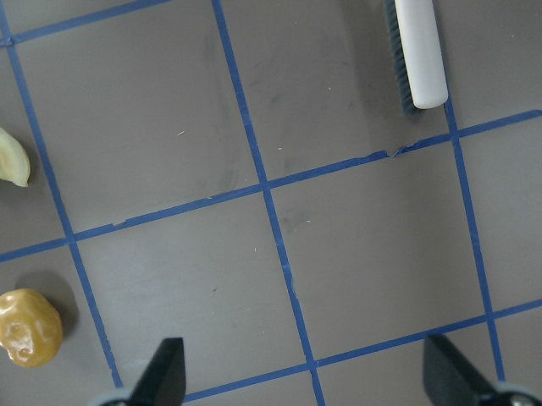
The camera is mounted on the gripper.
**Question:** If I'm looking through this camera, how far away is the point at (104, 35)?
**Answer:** 45 centimetres.

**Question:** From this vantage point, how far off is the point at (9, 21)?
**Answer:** 45 centimetres.

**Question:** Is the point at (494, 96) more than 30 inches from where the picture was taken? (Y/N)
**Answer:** N.

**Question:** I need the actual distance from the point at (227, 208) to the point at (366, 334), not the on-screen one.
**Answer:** 24 centimetres.

